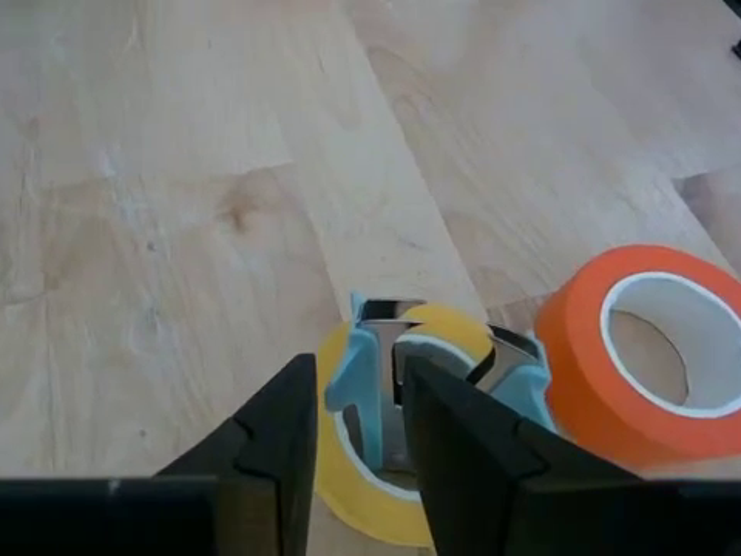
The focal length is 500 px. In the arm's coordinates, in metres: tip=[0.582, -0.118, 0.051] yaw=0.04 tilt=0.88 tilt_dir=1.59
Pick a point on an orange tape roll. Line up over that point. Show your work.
Orange tape roll: pixel (664, 354)
Where the gripper would land: (351, 388)
Gap right in the picture ≈ 0.105 m
Gap up in the picture ≈ 0.023 m
Picture right, in the arm's axes = (cos(yaw), sin(yaw)) = (cos(0.04), sin(0.04)) = (0.999, 0.040)
Picture up, in the arm's axes = (-sin(yaw), cos(yaw)) = (-0.040, 0.999)
Move = gap right × picture right + gap up × picture up = 0.105 × (0.999, 0.040) + 0.023 × (-0.040, 0.999) = (0.104, 0.027) m
Target = tip + move = (0.582, -0.118) + (0.104, 0.027) = (0.686, -0.091) m
Distance to move = √(0.104² + 0.027²) = 0.107 m
Lined up before the move (within 0.02 m)? 0.107 ≥ 0.02, so no
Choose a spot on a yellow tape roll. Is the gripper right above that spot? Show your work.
Yellow tape roll: pixel (386, 470)
Where the gripper would land: (351, 388)
Gap right in the picture ≈ 0.009 m
Gap up in the picture ≈ -0.016 m
Picture right, in the arm's axes = (cos(yaw), sin(yaw)) = (cos(0.04), sin(0.04)) = (0.999, 0.040)
Picture up, in the arm's axes = (-sin(yaw), cos(yaw)) = (-0.040, 0.999)
Move = gap right × picture right + gap up × picture up = 0.009 × (0.999, 0.040) + (-0.016) × (-0.040, 0.999) = (0.010, -0.016) m
Target = tip + move = (0.582, -0.118) + (0.010, -0.016) = (0.592, -0.134) m
Distance to move = √(0.010² + (-0.016)²) = 0.019 m
Lined up (within 0.02 m)? 0.019 < 0.02, so yes
